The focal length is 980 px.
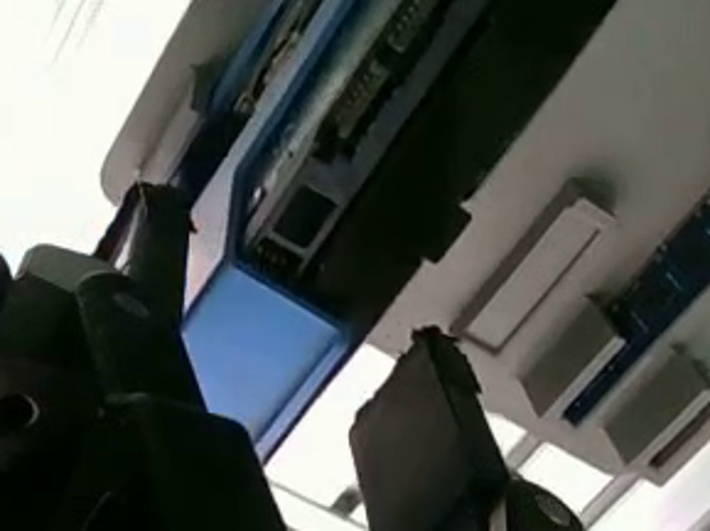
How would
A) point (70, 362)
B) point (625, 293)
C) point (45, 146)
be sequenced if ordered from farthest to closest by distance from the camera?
point (625, 293) > point (45, 146) > point (70, 362)

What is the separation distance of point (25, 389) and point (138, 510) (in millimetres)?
26

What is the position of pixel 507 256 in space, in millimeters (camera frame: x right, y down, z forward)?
(45, -2, 305)

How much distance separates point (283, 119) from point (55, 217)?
161 millimetres

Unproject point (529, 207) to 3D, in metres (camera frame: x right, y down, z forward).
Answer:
(0.050, -0.016, 0.299)

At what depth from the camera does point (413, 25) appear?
127 millimetres

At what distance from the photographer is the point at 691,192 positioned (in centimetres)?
30.4

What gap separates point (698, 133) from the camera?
11.69 inches

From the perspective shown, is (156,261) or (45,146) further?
(45,146)

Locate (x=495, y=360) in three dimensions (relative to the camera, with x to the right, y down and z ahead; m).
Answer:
(0.043, 0.030, 0.311)

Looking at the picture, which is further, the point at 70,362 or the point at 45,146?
the point at 45,146

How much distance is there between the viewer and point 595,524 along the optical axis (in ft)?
1.20

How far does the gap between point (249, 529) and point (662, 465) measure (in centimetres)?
26.4

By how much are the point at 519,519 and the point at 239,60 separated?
0.17m

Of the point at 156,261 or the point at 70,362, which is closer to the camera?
the point at 70,362

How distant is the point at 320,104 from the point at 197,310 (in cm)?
3.3

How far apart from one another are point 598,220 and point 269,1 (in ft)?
0.37

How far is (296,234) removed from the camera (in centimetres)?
13.6

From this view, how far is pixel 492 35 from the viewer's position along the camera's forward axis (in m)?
0.13

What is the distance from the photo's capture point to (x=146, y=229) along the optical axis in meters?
0.14

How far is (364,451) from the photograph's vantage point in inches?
5.98

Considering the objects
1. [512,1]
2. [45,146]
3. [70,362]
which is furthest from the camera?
[45,146]

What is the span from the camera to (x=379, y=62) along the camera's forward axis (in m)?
0.13
